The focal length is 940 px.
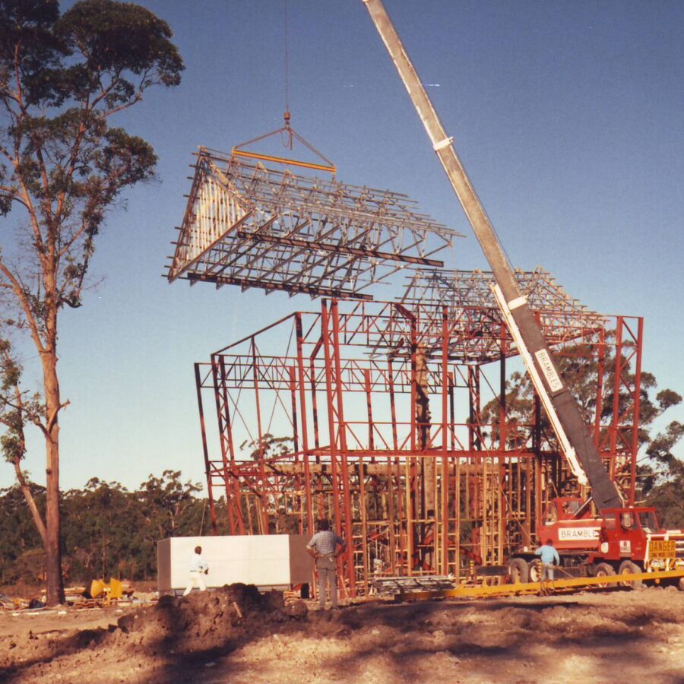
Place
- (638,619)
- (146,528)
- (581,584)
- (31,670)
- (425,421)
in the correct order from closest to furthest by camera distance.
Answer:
(31,670) → (638,619) → (581,584) → (425,421) → (146,528)

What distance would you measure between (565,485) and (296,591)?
39.7 feet

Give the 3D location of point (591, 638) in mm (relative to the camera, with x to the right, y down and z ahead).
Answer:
(3865, 4594, 14625)

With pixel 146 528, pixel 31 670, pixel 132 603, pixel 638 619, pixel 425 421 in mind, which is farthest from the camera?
pixel 146 528

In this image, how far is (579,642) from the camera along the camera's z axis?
14.3 metres

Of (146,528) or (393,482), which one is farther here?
(146,528)

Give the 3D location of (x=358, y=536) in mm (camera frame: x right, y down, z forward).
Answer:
(571, 6782, 33000)

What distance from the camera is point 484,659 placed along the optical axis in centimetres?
1319

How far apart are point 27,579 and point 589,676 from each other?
50063 millimetres

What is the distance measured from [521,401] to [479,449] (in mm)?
17623

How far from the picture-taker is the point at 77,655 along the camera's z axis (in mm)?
14023

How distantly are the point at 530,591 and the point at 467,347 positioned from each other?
53.7 feet

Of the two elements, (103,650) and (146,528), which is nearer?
(103,650)

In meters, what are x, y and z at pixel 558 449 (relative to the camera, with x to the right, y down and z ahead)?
(8.08, 4.02, 35.31)

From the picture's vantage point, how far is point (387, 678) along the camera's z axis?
12297 mm

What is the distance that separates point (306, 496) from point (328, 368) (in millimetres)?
4099

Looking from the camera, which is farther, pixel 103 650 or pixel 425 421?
pixel 425 421

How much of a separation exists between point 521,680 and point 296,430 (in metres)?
24.7

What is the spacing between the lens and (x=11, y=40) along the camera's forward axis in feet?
97.6

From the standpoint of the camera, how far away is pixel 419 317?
34375 mm

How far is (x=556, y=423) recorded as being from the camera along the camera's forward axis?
88.3 ft

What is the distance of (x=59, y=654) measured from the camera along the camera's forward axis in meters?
14.5

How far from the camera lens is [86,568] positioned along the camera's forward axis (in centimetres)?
5884
